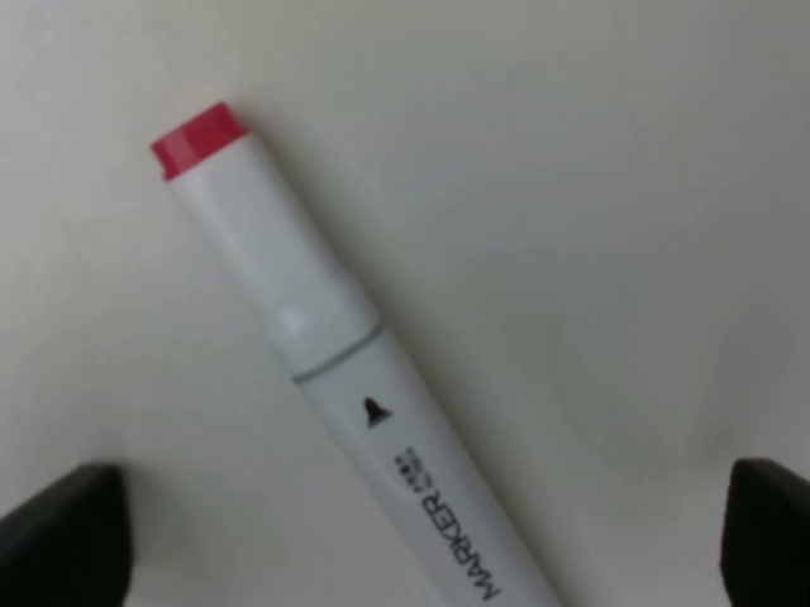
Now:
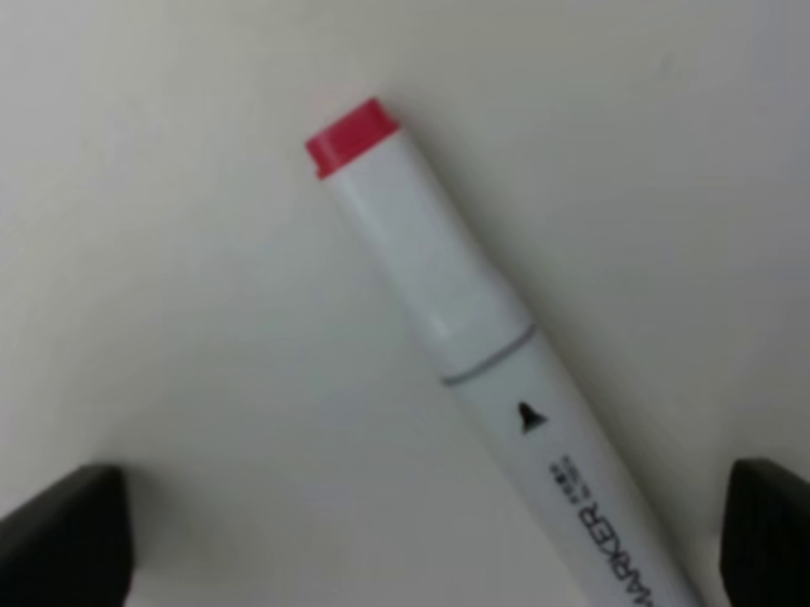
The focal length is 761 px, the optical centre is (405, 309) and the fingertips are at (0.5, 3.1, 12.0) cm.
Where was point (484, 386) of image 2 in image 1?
[331, 383]
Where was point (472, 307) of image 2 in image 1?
[318, 306]
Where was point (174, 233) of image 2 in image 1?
[23, 236]
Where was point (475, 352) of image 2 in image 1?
[322, 349]
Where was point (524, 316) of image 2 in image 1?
[371, 314]
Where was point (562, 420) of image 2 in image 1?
[408, 414]
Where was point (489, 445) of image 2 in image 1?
[338, 440]
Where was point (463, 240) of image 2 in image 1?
[311, 241]
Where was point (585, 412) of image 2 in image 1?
[430, 407]
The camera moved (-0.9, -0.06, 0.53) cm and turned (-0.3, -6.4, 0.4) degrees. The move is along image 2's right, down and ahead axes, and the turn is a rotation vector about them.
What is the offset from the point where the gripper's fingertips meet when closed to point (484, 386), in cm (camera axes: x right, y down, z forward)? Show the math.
In image 1: (331, 383)
Lens distortion: small
With the camera's turn undone = (331, 383) rotated by (0.3, 6.4, -0.4) degrees = (417, 379)
Disparity in x = 417 - 484 = -67 px
Pixels from centre = 417 - 405 = 12 px
Depth = (focal length * move right - pixels from centre * move ahead) / disparity = (761 * (-0.9) - 12 * 0.53) / (-67) = (-684.9 - 6.36) / (-67) = -691.26 / (-67) = 10.3 cm
Right of the camera = (x - centre x) * depth / focal length = (484 - 405) * 10.3 / 761 = 1.1 cm
Down from the camera = (y - centre y) * depth / focal length = (386 - 309) * 10.3 / 761 = 1.0 cm
Offset = (right, down, depth) - fingertips = (1.1, 1.0, 10.3) - (0.5, 3.1, 12.0) = (0.6, -2.1, -1.7) cm
Between the fingers? no
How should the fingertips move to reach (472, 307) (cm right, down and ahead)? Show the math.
In image 1: (318, 306)
Lens distortion: small
With the camera's turn undone = (318, 306) rotated by (0.3, 6.4, -0.4) degrees = (403, 302)
Disparity in x = 403 - 472 = -69 px
Pixels from centre = 403 - 405 = -2 px
Depth = (focal length * move right - pixels from centre * move ahead) / disparity = (761 * (-0.9) - (-2) * 0.53) / (-69) = (-684.9 - (-1.06)) / (-69) = -683.84 / (-69) = 9.9 cm
Right of the camera = (x - centre x) * depth / focal length = (472 - 405) * 9.9 / 761 = 0.9 cm
Down from the camera = (y - centre y) * depth / focal length = (307 - 309) * 9.9 / 761 = 0.0 cm
Offset = (right, down, depth) - fingertips = (0.9, 0.0, 9.9) - (0.5, 3.1, 12.0) = (0.4, -3.1, -2.1) cm
Between the fingers? no
